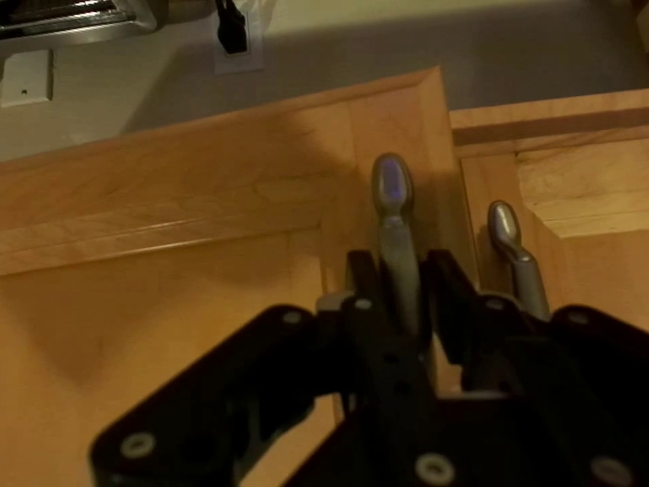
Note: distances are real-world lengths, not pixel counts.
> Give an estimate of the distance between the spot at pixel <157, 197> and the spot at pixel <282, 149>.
5.6 cm
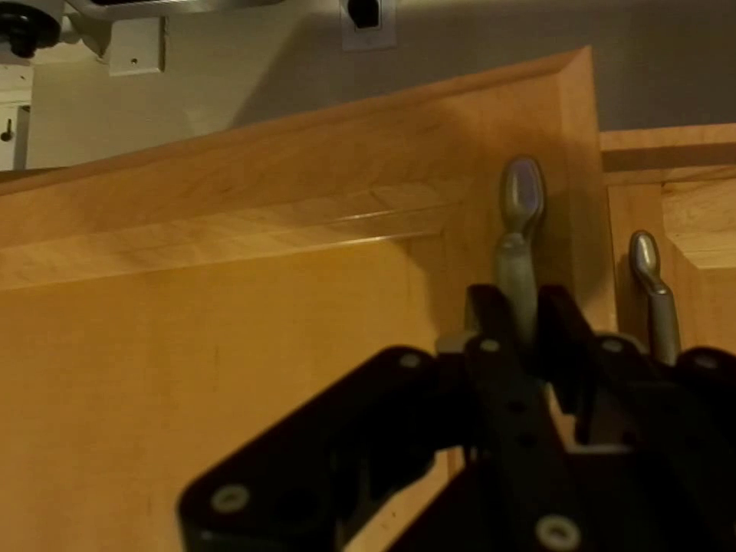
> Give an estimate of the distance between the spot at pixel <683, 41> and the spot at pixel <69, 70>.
76.2 cm
